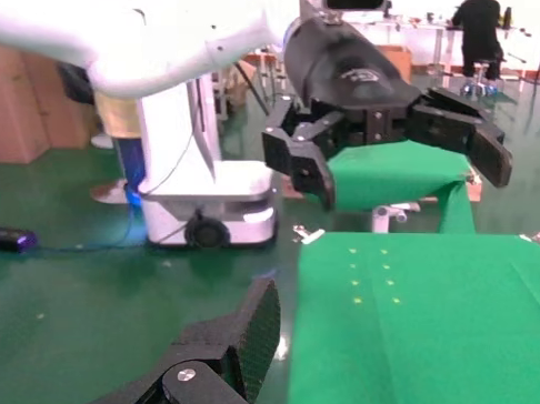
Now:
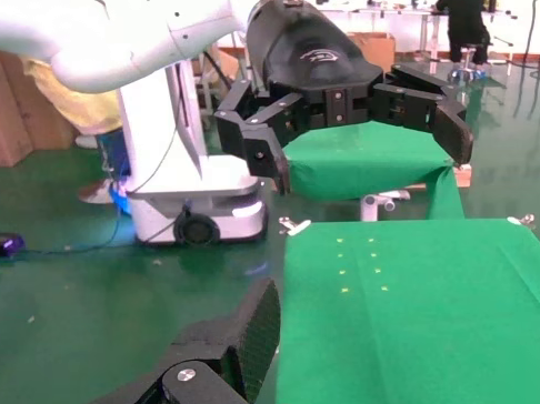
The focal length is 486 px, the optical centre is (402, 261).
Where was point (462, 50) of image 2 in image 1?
[476, 65]
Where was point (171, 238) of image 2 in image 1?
[182, 240]
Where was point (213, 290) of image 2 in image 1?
[222, 294]
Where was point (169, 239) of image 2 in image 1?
[180, 241]
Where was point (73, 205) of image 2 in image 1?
[87, 204]
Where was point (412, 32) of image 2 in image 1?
[427, 46]
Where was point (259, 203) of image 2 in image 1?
[270, 210]
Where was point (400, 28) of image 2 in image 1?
[415, 41]
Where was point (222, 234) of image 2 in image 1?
[232, 239]
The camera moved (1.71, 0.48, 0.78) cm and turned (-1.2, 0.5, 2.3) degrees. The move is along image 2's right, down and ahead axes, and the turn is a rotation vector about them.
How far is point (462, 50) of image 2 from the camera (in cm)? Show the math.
Same point in image 1: (476, 65)
Lens distortion: small
Without the rotation = (476, 65) rotated by (1.2, -0.5, -2.3) degrees = (464, 51)
Shift in x = 464 - 462 = 2 px, too small to triangulate
Estimated depth ≈ 426.0 cm
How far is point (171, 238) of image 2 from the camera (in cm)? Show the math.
Same point in image 1: (182, 240)
Lens distortion: small
Without the rotation = (182, 240) rotated by (1.2, -0.5, -2.3) degrees = (176, 239)
Shift in x = 176 - 171 = 5 px, too small to triangulate
Estimated depth ≈ 201.0 cm
